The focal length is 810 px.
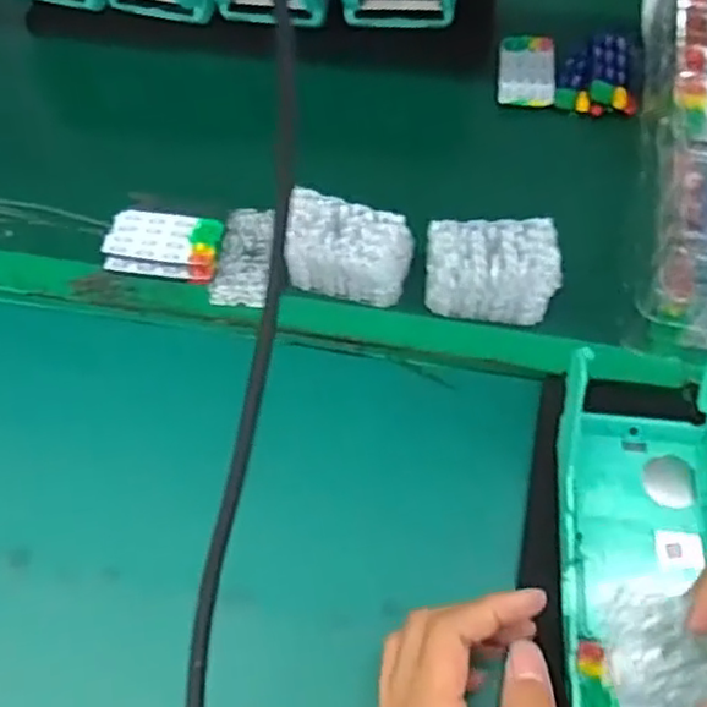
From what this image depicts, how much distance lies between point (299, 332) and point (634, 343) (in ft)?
0.607

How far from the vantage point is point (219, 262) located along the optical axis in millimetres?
473

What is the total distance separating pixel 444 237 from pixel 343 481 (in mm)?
151

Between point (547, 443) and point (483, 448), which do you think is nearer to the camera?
point (547, 443)

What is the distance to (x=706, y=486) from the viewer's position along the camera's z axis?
0.407m

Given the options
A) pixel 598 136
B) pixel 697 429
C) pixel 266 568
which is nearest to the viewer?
pixel 697 429

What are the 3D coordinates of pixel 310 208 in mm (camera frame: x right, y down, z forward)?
(-24, -81, 445)

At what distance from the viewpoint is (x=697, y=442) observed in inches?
16.31

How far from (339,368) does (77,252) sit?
17.5 centimetres

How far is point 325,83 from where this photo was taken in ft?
2.018

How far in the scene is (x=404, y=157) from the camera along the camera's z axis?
25.17 inches

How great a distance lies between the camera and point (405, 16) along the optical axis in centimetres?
57.0

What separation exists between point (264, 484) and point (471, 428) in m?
0.122

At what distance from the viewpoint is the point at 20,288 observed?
1.561 feet

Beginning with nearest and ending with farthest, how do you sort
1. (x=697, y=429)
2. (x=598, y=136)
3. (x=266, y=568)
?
(x=697, y=429), (x=266, y=568), (x=598, y=136)

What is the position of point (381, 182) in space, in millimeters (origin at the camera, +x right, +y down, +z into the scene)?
(22, -139, 650)

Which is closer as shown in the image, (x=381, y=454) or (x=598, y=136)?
(x=381, y=454)

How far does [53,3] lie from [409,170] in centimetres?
30.2

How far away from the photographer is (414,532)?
46.7 centimetres

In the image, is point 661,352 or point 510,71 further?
point 510,71

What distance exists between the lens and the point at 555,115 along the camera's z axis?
55.3cm

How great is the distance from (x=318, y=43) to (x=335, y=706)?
1.478 feet

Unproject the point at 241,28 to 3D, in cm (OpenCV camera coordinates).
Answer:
(-8.3, -24.2, 59.1)
